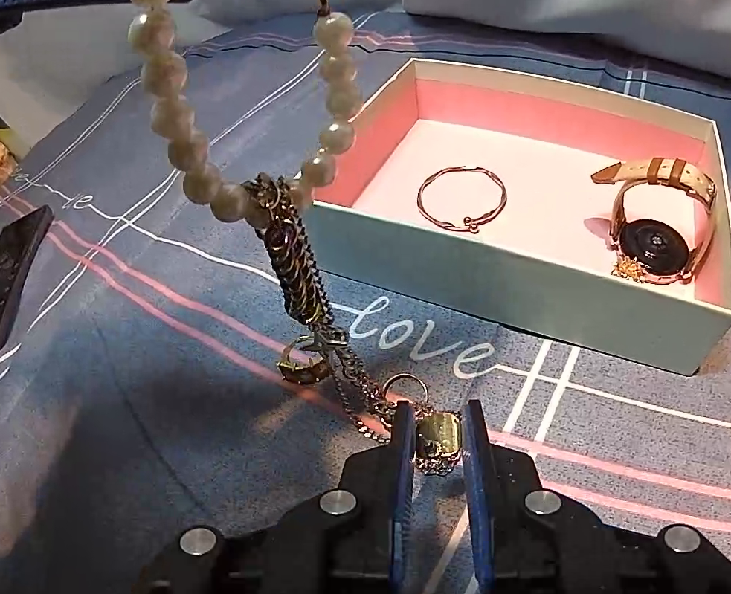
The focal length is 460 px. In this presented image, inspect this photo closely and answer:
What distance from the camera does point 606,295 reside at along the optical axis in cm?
15.3

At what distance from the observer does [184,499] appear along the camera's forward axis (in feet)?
0.550

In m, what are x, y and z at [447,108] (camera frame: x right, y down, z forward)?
(0.053, -0.129, 0.291)

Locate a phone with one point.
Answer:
[1,285]

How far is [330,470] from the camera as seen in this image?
171 millimetres

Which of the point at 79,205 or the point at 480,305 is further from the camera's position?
the point at 79,205

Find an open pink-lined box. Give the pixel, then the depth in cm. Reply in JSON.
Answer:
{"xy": [511, 322], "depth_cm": 19.5}

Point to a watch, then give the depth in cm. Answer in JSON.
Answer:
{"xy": [659, 233], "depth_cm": 20.1}

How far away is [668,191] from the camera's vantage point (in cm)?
22.9

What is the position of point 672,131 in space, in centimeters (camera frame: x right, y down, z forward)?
(18.0, -10.1, 21.5)

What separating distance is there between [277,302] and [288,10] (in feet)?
1.670

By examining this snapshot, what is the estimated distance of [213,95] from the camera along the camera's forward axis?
434 mm

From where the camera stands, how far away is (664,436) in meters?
0.148

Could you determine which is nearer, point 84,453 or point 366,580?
point 366,580

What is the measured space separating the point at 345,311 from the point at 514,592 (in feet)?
0.539

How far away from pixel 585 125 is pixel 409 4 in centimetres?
28.4

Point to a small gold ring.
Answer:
[438, 437]

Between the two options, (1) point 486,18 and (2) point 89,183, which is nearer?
(1) point 486,18

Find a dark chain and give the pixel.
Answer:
(295,262)

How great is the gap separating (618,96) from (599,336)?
15.3 centimetres

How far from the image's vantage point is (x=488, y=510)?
0.077m

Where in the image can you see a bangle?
(462, 199)

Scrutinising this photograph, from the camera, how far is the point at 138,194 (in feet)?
1.119
